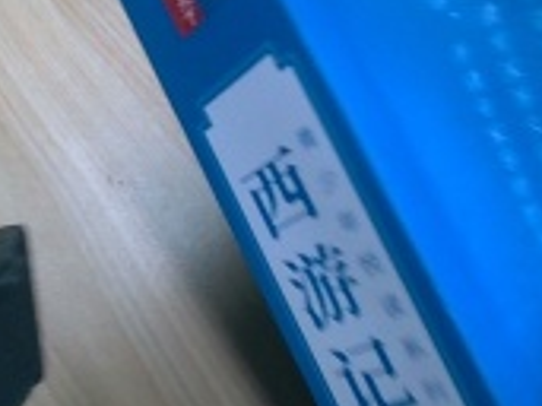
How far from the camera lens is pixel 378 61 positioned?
0.277 feet

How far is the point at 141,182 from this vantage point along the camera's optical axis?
195 mm

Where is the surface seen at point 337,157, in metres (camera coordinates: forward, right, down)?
(0.083, 0.008, -0.006)

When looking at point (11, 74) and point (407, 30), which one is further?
point (11, 74)

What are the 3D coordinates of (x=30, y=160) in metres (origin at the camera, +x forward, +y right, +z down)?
(0.189, -0.065, -0.012)

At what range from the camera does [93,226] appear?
182 millimetres

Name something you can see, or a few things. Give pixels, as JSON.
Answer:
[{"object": "spine label", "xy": [343, 306]}]

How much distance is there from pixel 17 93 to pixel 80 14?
43 millimetres

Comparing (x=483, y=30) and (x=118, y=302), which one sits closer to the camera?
(x=483, y=30)

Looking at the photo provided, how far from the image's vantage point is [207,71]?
0.311 ft

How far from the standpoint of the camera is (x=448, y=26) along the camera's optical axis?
0.284 feet

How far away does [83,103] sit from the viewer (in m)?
0.207

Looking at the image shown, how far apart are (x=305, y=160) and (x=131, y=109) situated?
134 millimetres

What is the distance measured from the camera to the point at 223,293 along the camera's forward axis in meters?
0.181

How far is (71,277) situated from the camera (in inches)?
6.78

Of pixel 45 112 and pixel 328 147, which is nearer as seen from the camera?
pixel 328 147

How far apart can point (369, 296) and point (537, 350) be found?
0.072 ft

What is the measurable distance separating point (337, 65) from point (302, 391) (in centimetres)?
10.8
